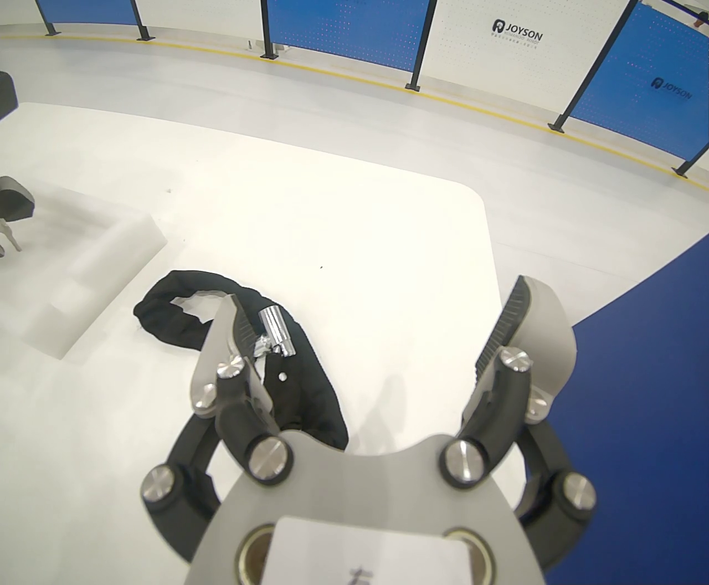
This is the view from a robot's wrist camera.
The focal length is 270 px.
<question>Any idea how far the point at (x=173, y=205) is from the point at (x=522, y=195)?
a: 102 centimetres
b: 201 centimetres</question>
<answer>b</answer>
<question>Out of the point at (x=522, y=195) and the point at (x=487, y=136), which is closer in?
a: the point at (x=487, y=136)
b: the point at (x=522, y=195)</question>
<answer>b</answer>
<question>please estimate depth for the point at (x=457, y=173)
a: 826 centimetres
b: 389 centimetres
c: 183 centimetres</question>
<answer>c</answer>
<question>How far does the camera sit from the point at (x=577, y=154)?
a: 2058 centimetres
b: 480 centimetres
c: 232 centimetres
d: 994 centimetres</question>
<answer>c</answer>
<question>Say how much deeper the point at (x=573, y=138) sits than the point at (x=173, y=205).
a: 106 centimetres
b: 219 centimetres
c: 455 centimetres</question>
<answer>b</answer>
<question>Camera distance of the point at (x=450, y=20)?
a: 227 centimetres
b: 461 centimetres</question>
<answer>a</answer>
